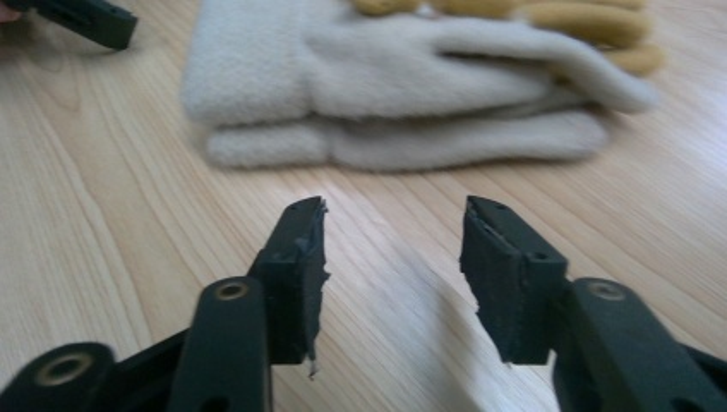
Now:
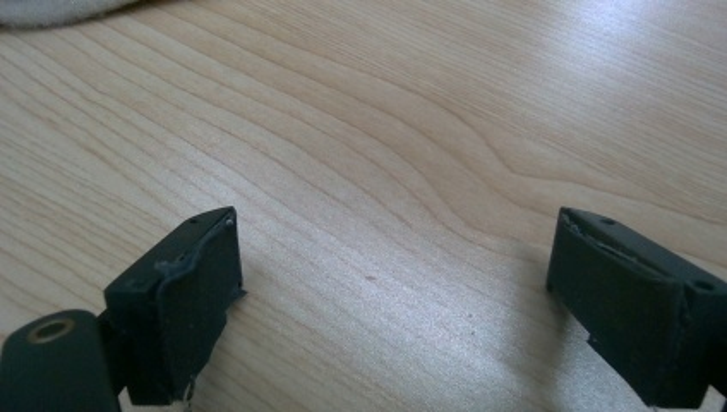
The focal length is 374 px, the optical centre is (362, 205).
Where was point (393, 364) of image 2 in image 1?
out of view
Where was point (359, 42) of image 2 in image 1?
[724, 278]
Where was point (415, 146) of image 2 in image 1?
out of view
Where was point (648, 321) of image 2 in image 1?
on the gripper
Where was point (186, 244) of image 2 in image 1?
on the gripper
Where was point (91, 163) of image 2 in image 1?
[431, 368]
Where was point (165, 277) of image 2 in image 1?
on the gripper
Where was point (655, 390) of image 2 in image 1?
on the gripper
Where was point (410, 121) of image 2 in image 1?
out of view
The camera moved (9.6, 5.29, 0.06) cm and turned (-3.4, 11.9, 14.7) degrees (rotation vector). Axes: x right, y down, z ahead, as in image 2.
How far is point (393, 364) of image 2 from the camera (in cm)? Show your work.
Same point in image 1: out of view, so can't triangulate
Depth by eye ≈ 9.3 cm
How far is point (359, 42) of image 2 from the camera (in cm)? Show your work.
Same point in image 1: (724, 278)
Lens distortion: small
With the camera's turn undone = (724, 278) rotated by (3.4, -11.9, -14.7) degrees = (600, 176)
Parallax in x = 600 − 359 = 241 px
Pixels from centre = 600 − 362 = 238 px
Depth = (focal length × move right − pixels from centre × move ahead) / parallax = (374 × 9.6 − 238 × 0.06) / 241 = (3590.4 − 14.28) / 241 = 3576.12 / 241 = 14.8 cm
